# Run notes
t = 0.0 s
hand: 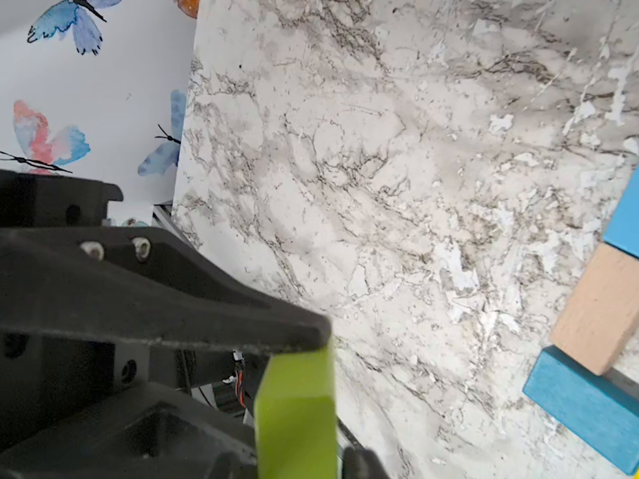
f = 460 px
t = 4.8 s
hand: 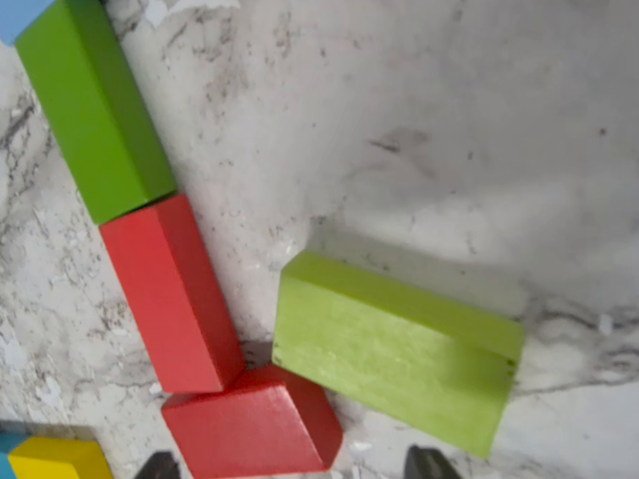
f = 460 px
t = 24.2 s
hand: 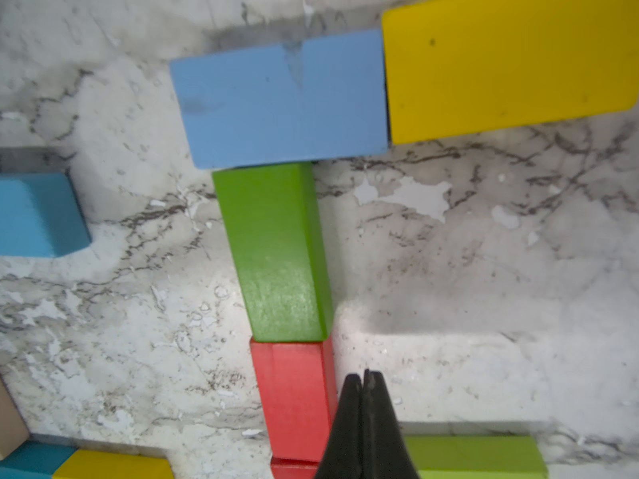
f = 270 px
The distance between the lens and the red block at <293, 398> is 11.0 cm.
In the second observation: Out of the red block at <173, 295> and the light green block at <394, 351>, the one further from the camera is the red block.
